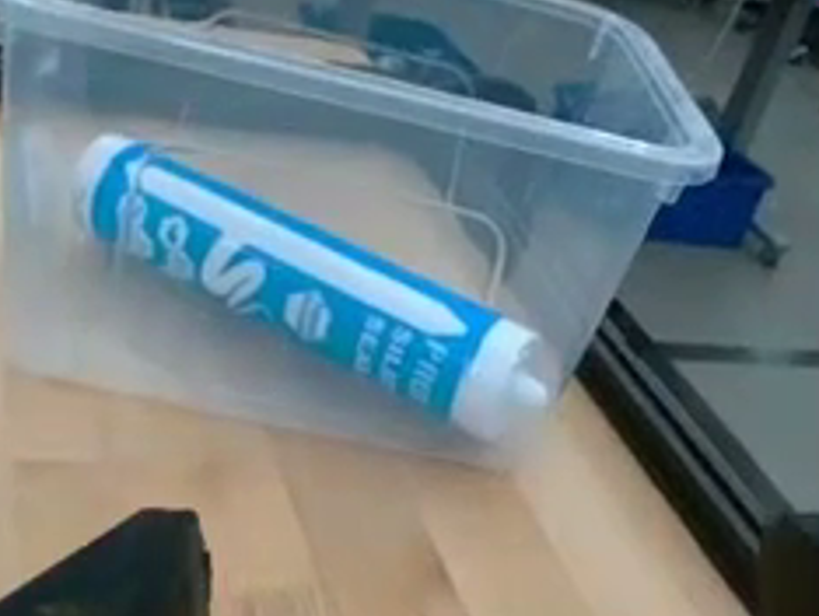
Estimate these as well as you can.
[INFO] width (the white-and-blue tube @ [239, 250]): 0.040 m
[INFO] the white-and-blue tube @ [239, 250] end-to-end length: 0.189 m
